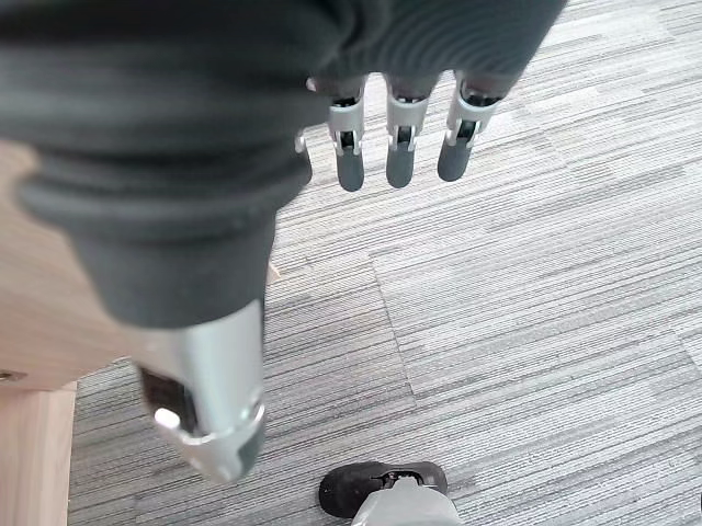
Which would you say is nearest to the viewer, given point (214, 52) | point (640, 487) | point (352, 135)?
point (214, 52)

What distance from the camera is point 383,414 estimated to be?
513mm

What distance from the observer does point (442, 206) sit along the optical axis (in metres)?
0.641

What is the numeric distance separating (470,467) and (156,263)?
539 millimetres

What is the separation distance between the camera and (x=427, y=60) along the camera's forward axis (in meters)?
0.078

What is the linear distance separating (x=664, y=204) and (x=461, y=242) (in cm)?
35.2

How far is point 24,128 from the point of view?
4.9 centimetres

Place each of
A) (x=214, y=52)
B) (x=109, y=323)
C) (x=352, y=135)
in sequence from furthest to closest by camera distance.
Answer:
(x=109, y=323)
(x=352, y=135)
(x=214, y=52)

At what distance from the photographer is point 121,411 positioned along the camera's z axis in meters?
0.536

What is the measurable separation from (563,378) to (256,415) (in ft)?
1.831

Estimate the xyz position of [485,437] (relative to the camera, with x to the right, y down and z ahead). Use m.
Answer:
(0.212, 0.223, 0.491)

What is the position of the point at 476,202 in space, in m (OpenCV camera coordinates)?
(0.260, -0.143, 0.637)

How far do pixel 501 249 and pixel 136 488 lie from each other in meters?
0.676

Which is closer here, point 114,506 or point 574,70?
point 114,506

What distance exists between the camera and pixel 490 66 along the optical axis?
0.087 meters

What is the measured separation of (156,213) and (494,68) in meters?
0.088

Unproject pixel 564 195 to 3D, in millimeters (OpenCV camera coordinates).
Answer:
(411, -152, 623)

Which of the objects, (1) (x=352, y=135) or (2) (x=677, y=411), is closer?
(1) (x=352, y=135)

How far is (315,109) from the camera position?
63 mm

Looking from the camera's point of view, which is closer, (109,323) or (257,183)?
(257,183)

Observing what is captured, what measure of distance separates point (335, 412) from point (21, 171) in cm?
45.8

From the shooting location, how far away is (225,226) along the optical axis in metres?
0.061

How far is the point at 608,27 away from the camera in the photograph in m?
0.764
